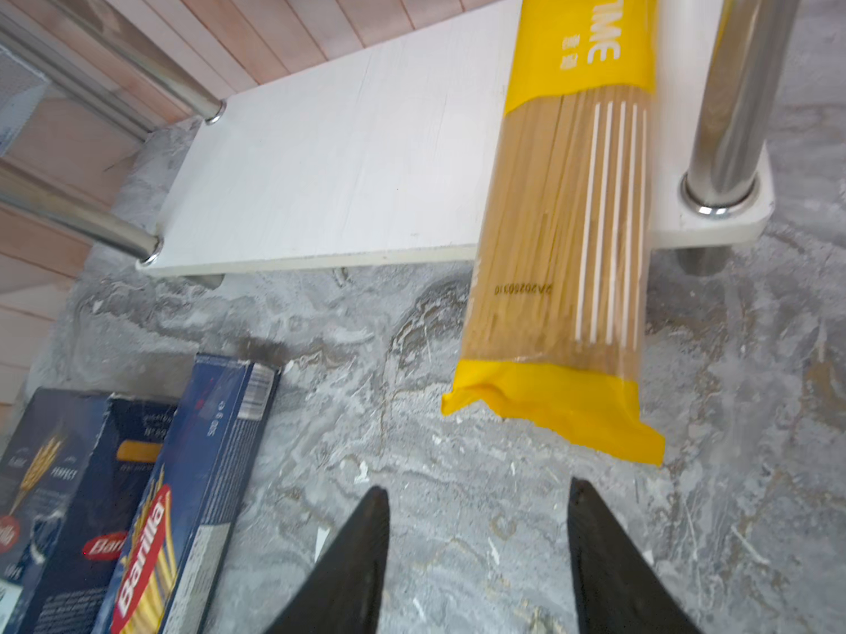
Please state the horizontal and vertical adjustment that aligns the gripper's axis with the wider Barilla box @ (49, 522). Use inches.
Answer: Left: 11.8 inches, then down: 6.5 inches.
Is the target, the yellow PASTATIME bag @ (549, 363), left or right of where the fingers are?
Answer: Right.
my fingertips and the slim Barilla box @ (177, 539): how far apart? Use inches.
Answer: 11.3 inches.
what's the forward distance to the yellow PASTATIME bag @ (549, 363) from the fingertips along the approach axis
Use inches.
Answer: 2.4 inches.
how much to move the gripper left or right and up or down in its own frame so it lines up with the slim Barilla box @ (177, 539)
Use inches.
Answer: Left: 8.2 inches, then down: 6.8 inches.
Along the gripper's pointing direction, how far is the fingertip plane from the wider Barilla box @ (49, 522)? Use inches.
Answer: 4.1 inches.
